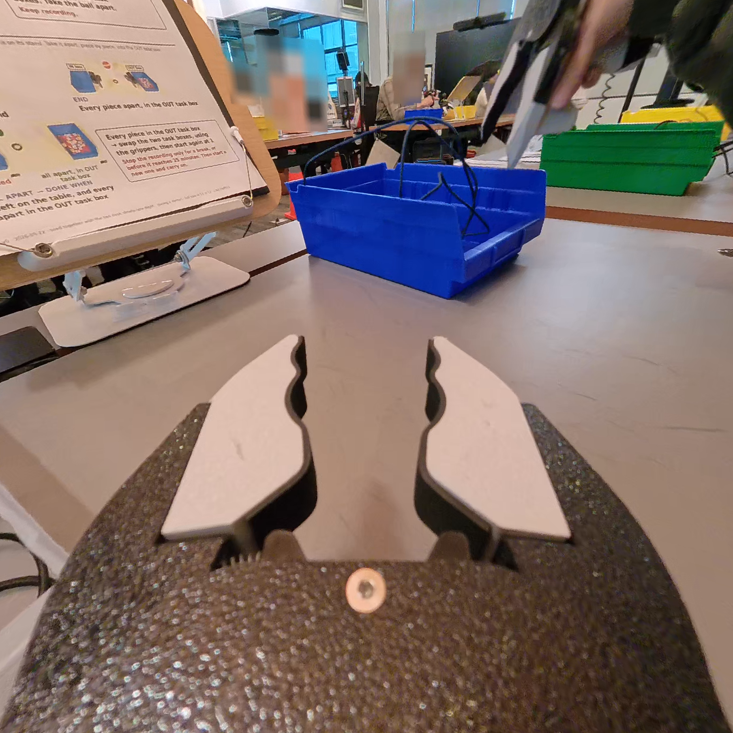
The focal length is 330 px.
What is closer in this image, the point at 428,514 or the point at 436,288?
the point at 428,514

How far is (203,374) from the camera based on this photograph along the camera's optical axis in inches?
11.60

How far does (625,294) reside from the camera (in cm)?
36.0

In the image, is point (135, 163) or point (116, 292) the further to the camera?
point (116, 292)

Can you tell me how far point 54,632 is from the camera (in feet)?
0.157

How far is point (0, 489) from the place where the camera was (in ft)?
0.341

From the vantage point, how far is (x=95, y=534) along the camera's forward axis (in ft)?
0.197

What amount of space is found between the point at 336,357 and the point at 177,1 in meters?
0.424

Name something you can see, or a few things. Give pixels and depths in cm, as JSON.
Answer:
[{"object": "grey table", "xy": [611, 356], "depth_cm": 27.7}, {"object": "bin", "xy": [400, 234], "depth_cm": 36.2}, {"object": "sheet stand", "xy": [148, 289], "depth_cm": 42.5}]

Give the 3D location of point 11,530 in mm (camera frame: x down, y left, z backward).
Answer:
(94, 204, -189)

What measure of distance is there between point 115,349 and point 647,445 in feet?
1.510

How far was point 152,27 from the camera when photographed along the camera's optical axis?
0.332m

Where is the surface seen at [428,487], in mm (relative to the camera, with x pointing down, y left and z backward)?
(26, -13, -70)

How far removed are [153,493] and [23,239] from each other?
0.310 metres

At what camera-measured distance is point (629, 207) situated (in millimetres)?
570

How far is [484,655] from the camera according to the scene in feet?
0.140

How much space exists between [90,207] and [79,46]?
14.8 centimetres

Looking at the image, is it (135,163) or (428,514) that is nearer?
(428,514)
